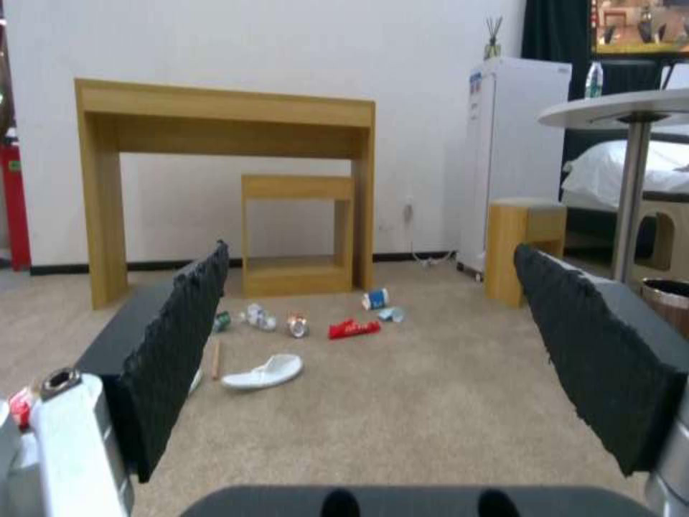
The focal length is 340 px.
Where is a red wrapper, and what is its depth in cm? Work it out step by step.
Location: (345, 329)
Endpoints: (328, 331), (379, 323)
Size in the image = sqrt((379 - 328)^2 + (331 - 323)^2) = 52 px
Physical size ≈ 21.4 cm
Distance from the camera = focal length * physical size / size in the image = 340 * 21.4 / 52 = 139.9 cm
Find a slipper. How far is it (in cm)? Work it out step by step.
Location: (283, 367)
Endpoints: (232, 388), (300, 359)
Size in the image = sqrt((300 - 232)^2 + (388 - 359)^2) = 74 px
Physical size ≈ 22.9 cm
Distance from the camera = focal length * physical size / size in the image = 340 * 22.9 / 74 = 105.2 cm
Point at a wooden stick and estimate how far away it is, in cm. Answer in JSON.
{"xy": [216, 349], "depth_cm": 124.0}
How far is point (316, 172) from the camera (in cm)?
236.8
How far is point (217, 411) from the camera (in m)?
0.942
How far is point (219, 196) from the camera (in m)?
2.224
